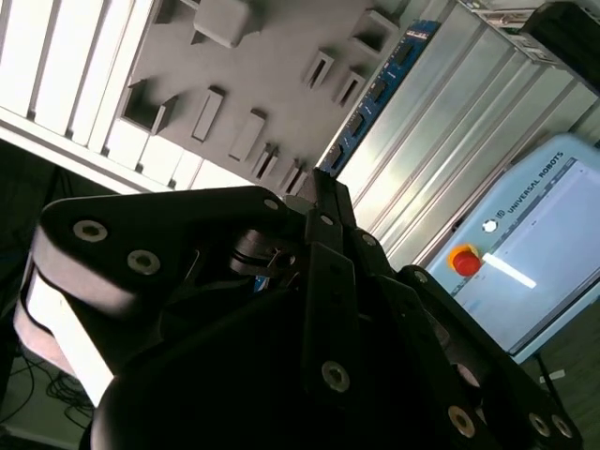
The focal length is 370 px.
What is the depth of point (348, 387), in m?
0.065
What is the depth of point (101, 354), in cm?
6.4
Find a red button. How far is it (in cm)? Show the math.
Position in the image: (467, 264)
Edge pixels: (457, 254), (475, 273)
Size in the image = √((475 - 457)² + (273 - 254)²) = 26 px
True size ≈ 3.0 cm
Distance = focal length · true size / size in the image = 370 · 3.0 / 26 = 42.7 cm
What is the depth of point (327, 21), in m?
0.347
